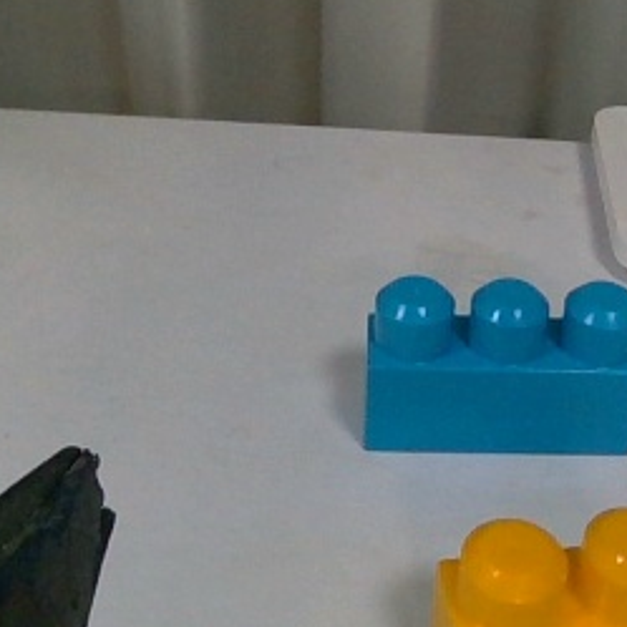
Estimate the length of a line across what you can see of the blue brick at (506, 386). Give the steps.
Physical span ≈ 6.1 cm
Edges: (505, 450), (509, 279)
Span in the image = √((509 - 505)² + (450 - 279)²) = 171 px
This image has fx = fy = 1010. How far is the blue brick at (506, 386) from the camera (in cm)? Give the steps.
Depth = focal length × physical span / span in the image = 1010 × 6.1 / 171 = 36.0 cm
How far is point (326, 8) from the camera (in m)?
0.619
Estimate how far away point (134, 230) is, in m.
0.476
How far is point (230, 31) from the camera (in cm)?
61.9
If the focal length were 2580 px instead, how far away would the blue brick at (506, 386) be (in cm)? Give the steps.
Depth = focal length × physical span / span in the image = 2580 × 6.1 / 171 = 92.0 cm
